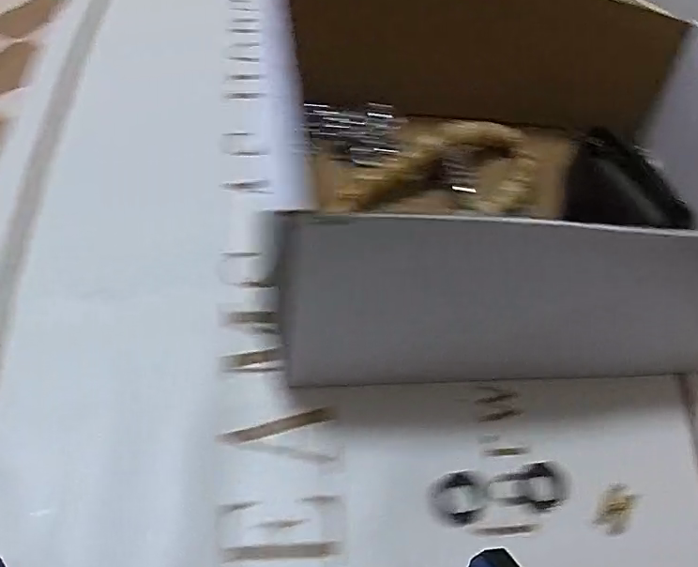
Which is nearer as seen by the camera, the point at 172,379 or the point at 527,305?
the point at 527,305

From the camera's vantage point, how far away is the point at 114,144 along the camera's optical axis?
0.201 meters

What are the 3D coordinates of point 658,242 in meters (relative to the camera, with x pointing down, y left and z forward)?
(-0.011, -0.065, 0.109)

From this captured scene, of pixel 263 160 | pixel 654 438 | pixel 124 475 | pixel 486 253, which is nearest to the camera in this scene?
pixel 486 253

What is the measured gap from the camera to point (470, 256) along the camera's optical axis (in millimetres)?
109

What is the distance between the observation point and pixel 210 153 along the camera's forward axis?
0.202 metres

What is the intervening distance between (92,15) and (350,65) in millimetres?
158

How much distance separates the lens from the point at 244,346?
158 mm

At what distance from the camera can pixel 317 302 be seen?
4.60 inches

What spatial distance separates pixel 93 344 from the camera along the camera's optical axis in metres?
0.152

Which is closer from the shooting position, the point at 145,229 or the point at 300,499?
the point at 300,499

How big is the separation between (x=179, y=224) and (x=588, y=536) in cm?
15.5

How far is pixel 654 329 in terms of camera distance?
0.471 feet

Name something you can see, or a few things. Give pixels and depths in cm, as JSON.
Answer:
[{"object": "box", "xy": [529, 305], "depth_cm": 12.6}]

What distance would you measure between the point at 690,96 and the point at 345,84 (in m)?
0.143

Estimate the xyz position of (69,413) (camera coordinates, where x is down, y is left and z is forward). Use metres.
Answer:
(0.034, 0.075, 0.139)

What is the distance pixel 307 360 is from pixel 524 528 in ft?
0.240

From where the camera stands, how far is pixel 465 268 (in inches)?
4.39
